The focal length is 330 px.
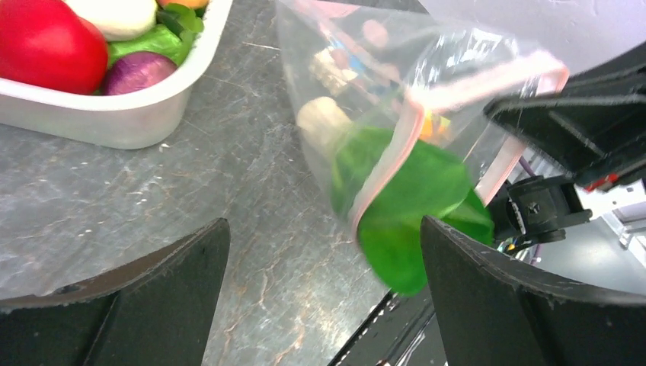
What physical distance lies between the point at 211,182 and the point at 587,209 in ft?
1.549

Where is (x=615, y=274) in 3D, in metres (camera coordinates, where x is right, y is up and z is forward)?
(0.546, -0.171, 0.621)

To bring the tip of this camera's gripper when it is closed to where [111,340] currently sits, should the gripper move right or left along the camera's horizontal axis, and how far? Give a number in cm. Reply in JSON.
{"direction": "left", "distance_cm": 4.3}

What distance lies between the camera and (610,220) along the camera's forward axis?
66.5cm

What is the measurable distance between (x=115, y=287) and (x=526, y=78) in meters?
0.225

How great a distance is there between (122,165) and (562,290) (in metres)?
0.424

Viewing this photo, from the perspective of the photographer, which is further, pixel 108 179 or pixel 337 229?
pixel 337 229

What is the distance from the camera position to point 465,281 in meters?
0.101

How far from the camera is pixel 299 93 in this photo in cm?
48.8

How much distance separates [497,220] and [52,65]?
540 mm

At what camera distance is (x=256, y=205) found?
0.419m

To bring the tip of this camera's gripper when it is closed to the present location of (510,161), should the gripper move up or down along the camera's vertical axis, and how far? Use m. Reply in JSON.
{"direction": "up", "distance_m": 0.035}

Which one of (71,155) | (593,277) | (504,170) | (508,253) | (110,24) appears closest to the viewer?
(504,170)

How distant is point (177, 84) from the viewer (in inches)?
10.92

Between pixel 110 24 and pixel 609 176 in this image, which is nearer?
pixel 609 176

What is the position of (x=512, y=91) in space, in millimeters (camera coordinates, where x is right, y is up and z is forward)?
(116, 58, 206)

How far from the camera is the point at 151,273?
0.086 metres

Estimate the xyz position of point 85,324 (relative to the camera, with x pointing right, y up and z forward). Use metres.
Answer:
(-0.045, -0.026, 0.061)

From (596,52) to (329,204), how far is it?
534mm

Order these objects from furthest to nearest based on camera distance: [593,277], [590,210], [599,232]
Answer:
1. [599,232]
2. [593,277]
3. [590,210]

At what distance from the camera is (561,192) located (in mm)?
421

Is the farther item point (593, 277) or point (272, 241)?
point (593, 277)

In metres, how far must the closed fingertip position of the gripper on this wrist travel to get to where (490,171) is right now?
0.162

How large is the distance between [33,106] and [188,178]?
0.159m

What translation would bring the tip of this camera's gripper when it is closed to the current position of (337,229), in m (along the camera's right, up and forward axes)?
(0.015, -0.043, 0.301)

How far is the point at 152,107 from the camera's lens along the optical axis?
0.981ft

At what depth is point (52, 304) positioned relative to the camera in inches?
2.31
